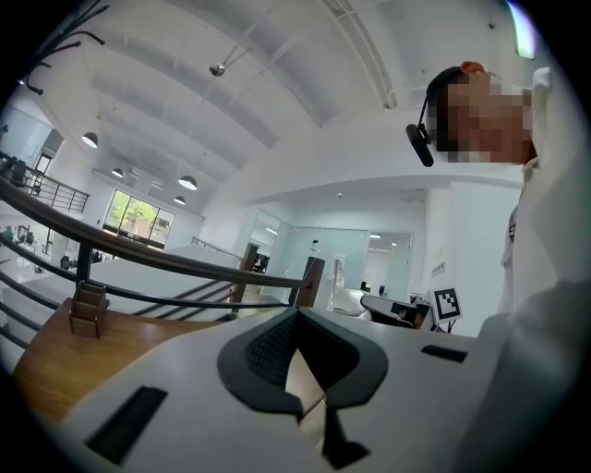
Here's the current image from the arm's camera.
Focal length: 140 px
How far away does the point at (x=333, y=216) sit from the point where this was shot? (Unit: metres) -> 3.64
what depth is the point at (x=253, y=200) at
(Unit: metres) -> 2.88
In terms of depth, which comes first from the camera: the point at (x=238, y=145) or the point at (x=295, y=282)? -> point at (x=295, y=282)
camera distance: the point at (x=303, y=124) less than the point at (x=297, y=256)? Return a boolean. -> True
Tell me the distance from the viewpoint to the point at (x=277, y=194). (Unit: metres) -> 2.32
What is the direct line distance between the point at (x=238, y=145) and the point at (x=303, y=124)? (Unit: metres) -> 1.87
